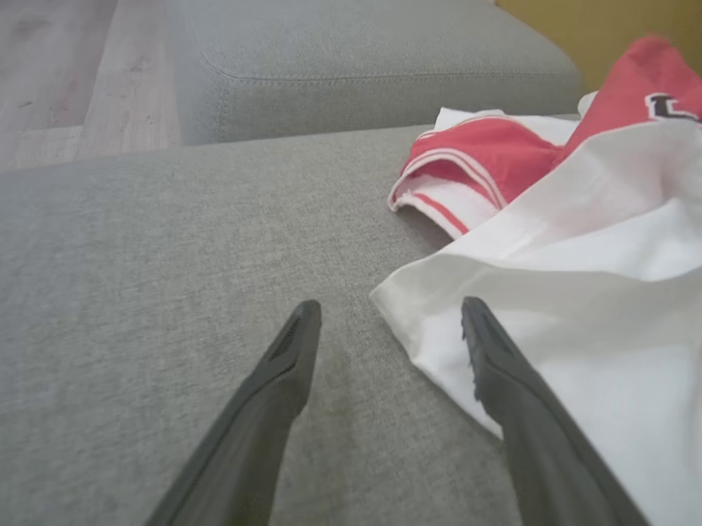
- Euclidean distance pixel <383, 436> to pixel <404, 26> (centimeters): 49
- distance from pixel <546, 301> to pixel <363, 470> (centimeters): 7
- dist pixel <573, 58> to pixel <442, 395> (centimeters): 69
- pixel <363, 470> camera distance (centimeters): 9
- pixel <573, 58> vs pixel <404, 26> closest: pixel <404, 26>
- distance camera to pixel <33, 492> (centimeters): 9
